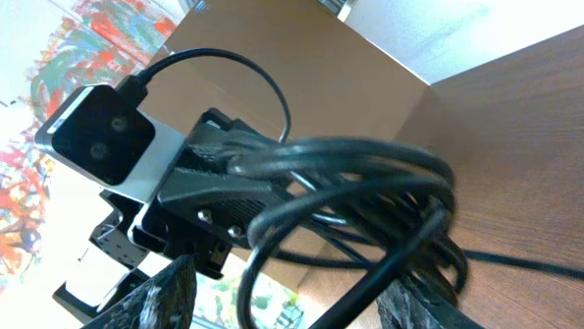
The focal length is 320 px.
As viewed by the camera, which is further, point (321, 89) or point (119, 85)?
point (321, 89)

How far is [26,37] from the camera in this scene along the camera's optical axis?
2.680 meters

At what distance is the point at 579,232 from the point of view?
36.0 cm

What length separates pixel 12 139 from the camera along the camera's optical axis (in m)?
2.758

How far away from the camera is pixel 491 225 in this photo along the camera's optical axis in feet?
1.568

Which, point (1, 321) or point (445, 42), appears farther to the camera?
point (1, 321)

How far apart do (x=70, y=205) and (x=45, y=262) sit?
1.843ft

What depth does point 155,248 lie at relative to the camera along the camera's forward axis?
190 millimetres

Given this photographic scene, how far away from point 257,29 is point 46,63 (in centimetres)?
267.5

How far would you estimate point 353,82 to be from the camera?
3.497ft

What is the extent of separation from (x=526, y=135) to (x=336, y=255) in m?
0.561

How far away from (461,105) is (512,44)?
16.2 centimetres

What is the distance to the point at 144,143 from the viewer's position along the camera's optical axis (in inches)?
7.43

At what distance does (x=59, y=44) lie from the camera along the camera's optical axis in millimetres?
2716

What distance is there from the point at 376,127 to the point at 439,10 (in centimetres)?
40.9

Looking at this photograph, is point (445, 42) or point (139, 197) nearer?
point (139, 197)

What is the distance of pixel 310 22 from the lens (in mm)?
1048

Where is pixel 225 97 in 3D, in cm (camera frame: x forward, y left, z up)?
(102.8, 21.6, 21.6)

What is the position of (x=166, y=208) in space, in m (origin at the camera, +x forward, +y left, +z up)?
(0.179, 0.071, -0.025)

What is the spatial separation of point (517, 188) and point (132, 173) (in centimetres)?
51.9

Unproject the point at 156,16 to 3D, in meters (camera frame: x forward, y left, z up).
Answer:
(2.757, 1.190, 1.302)

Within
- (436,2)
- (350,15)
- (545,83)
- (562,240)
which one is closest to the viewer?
(562,240)

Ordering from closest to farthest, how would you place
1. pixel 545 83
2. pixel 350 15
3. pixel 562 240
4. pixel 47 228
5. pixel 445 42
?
pixel 562 240 → pixel 545 83 → pixel 445 42 → pixel 350 15 → pixel 47 228
